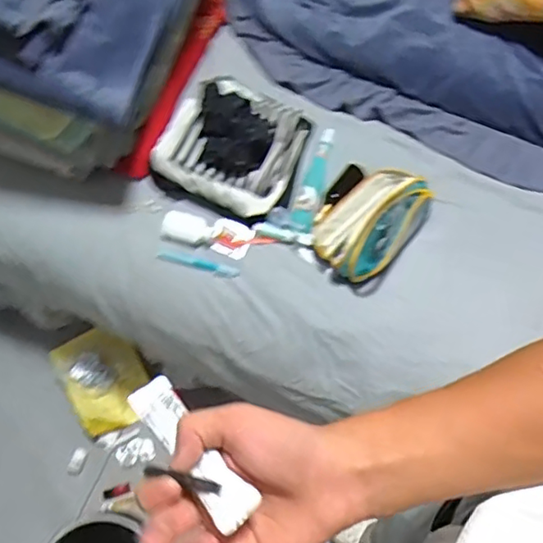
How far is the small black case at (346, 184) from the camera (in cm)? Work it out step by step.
Edges: (324, 203), (360, 167)
Real size ≈ 9.4 cm
Apparent size = √((360 - 324)² + (203 - 167)²) = 51 px
Focal length ≈ 570 px
Depth = focal length × real size / apparent size = 570 × 9.4 / 51 = 105.1 cm
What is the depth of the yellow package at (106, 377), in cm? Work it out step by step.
Edges: (83, 333), (128, 426)
Real size ≈ 26.0 cm
Apparent size = √((128 - 83)² + (426 - 333)²) = 103 px
Depth = focal length × real size / apparent size = 570 × 26.0 / 103 = 143.9 cm
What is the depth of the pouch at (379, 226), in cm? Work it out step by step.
Edges: (421, 177), (335, 273)
Real size ≈ 22.3 cm
Apparent size = √((421 - 335)² + (273 - 177)²) = 129 px
Depth = focal length × real size / apparent size = 570 × 22.3 / 129 = 98.5 cm
